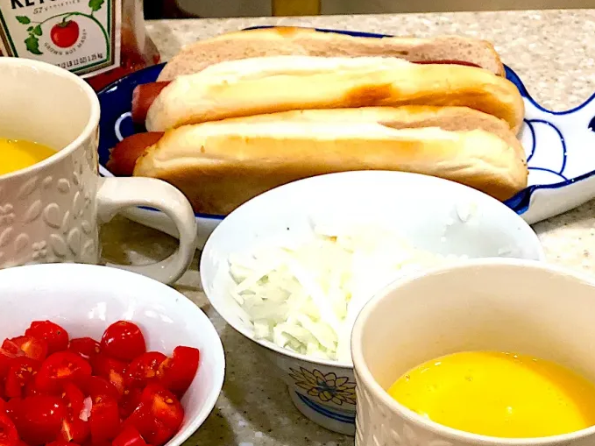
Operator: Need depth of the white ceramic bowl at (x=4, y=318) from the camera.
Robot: Roughly 0.498 m
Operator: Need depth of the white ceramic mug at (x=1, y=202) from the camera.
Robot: Roughly 0.488 m
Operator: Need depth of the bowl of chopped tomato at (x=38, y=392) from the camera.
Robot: Roughly 0.471 m
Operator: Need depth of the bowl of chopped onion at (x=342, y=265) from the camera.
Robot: Roughly 0.530 m
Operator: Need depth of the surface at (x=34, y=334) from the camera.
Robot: Roughly 0.484 m
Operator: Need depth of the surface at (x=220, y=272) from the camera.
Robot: Roughly 0.523 m
